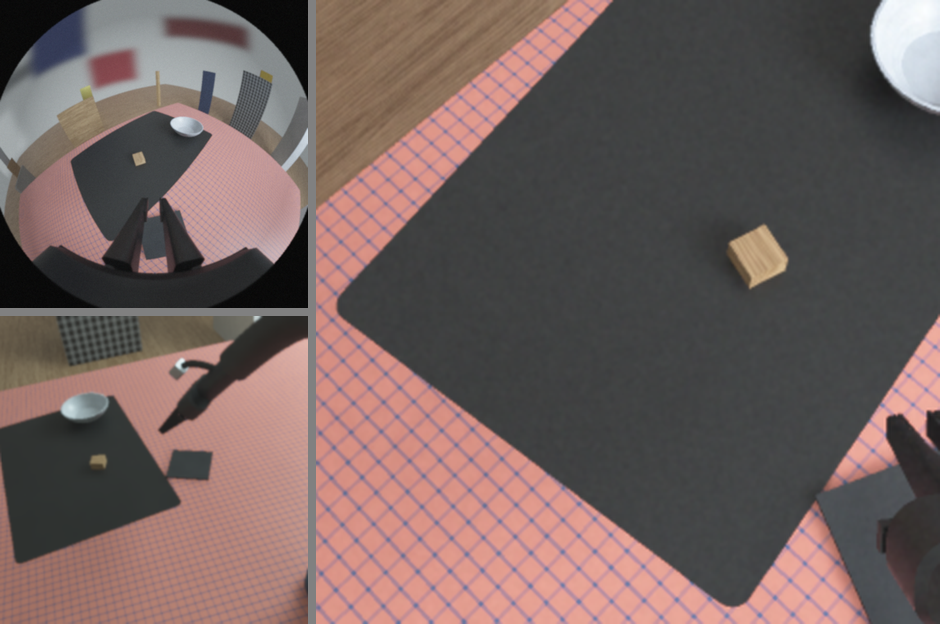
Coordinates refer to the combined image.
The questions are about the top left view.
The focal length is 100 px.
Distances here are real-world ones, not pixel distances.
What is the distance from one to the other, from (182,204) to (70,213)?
0.30m

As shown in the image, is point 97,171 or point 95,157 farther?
point 95,157

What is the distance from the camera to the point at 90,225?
166mm

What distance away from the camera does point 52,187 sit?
22.8cm

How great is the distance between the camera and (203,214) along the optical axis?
0.593 ft

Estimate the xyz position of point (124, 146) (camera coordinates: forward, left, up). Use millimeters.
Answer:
(347, 106, 26)

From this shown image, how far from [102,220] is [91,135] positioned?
1.74 m

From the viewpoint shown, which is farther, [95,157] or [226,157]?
[95,157]

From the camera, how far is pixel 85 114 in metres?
1.26

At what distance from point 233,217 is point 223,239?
58 millimetres

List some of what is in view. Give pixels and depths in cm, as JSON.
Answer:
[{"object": "block", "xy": [138, 158], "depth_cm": 28.2}, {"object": "tile", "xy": [155, 237], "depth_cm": 15.5}, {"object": "bowl", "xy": [186, 126], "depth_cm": 40.7}]

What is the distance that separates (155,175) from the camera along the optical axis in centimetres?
26.2

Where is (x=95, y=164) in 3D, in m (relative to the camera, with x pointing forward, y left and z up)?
(0.297, 0.197, -0.036)

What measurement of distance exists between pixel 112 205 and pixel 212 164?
0.996 feet

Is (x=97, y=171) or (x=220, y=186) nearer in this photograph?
(x=220, y=186)

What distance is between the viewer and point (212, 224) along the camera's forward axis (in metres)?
0.16

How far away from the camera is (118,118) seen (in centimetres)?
197.4

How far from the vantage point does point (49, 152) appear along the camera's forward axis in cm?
142.5
